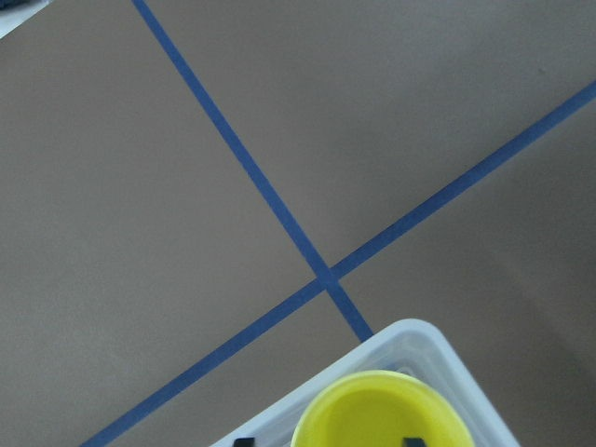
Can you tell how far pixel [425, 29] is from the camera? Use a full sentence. From the viewpoint of this photo, pixel [425, 29] is 33.3 cm away.
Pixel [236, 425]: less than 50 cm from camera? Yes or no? Yes
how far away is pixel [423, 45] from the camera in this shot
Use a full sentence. The depth of pixel [423, 45] is 32.9 cm.
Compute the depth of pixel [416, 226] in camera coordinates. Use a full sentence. In this image, the depth of pixel [416, 226] is roughly 28.8 cm.
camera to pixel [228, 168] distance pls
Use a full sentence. In this image, the depth of pixel [228, 168] is roughly 33.3 cm.
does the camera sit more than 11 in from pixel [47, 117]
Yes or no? Yes
